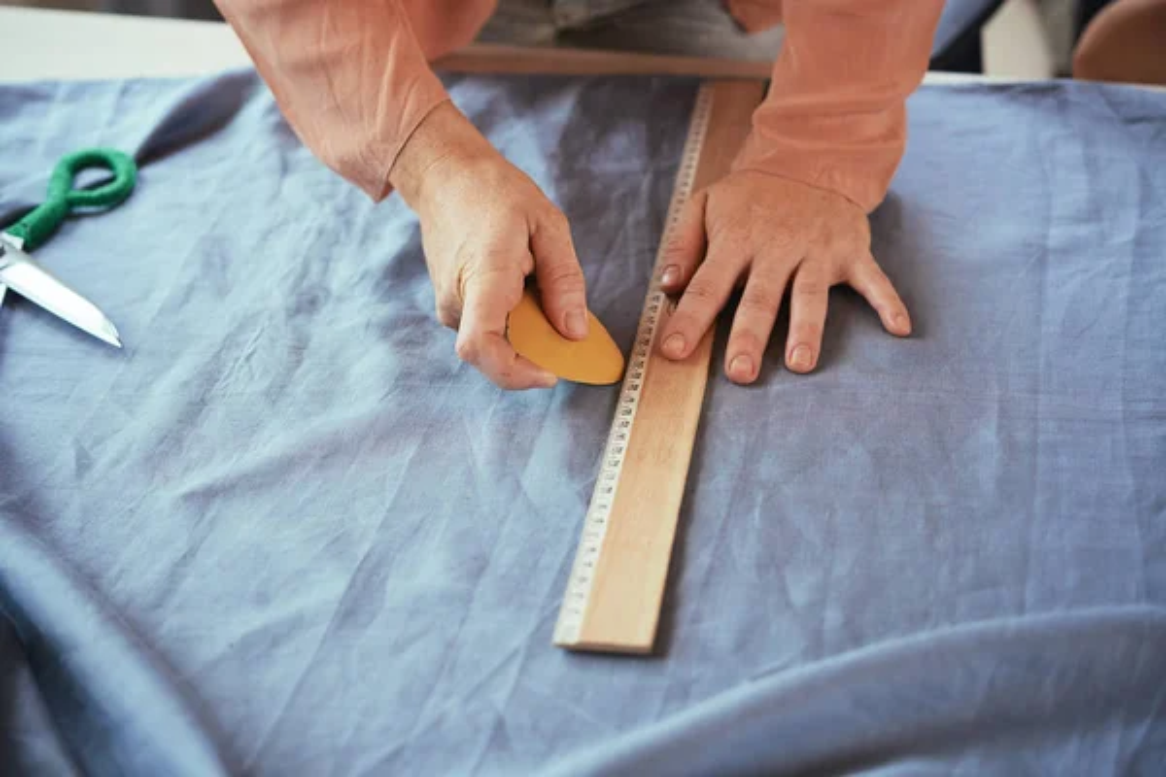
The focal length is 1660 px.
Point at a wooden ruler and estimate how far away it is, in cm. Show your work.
Position in the image: (651, 430)
Opposite edges: (605, 651), (725, 84)
Apparent size = sqrt((725 - 605)^2 + (651 - 84)^2) = 580 px
True size: about 29.5 cm
Distance from the camera = focal length * true size / apparent size = 1660 * 29.5 / 580 = 84.4 cm
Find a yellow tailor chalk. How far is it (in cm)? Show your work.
Position in the image: (564, 350)
Opposite edges: (510, 319), (622, 373)
Apparent size = sqrt((622 - 510)^2 + (373 - 319)^2) = 124 px
True size: about 6.7 cm
Distance from the camera = focal length * true size / apparent size = 1660 * 6.7 / 124 = 89.7 cm
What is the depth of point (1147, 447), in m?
0.849
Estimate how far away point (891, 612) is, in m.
0.784
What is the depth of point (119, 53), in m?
1.203
